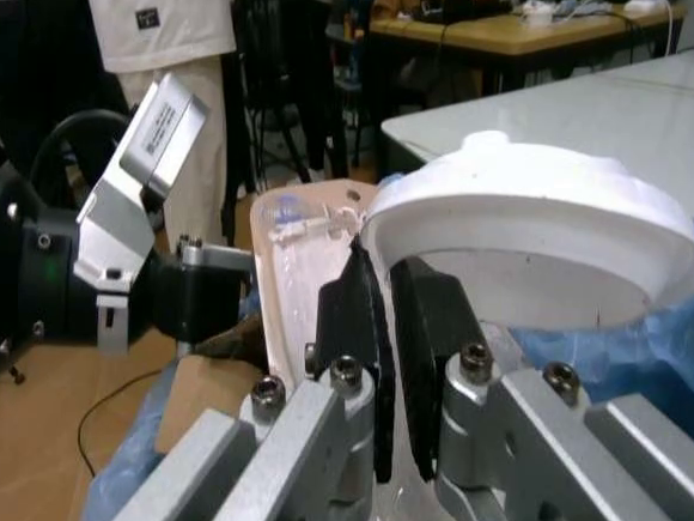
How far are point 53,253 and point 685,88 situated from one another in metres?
0.739

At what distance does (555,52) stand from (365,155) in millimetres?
1662

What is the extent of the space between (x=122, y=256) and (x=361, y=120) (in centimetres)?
257.0

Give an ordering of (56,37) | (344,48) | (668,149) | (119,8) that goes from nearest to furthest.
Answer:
(668,149) → (119,8) → (56,37) → (344,48)

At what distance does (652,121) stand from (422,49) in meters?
1.201

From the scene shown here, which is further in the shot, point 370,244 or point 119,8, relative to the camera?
point 119,8

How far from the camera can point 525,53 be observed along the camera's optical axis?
113.7 cm

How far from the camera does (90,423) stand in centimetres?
126.6

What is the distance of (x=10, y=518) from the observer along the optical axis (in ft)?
3.428

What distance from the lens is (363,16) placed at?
2.456 metres

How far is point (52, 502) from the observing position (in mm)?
1068

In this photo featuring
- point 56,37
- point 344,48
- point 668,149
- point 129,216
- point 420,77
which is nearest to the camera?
point 129,216

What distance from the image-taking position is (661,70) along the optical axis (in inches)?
25.20

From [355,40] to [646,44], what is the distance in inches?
62.97

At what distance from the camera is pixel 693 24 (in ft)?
7.044

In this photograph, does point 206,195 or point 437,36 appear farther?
point 437,36

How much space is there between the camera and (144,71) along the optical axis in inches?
36.26

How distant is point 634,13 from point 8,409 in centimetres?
239.8

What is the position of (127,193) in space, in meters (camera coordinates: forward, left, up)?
(0.174, 0.101, 0.023)

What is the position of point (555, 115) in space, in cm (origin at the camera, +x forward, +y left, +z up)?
(52.2, -27.7, 14.4)

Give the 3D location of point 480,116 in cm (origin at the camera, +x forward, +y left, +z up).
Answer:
(55.4, -18.7, 15.2)

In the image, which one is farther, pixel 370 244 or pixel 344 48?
pixel 344 48

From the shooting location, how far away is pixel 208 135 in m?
1.004
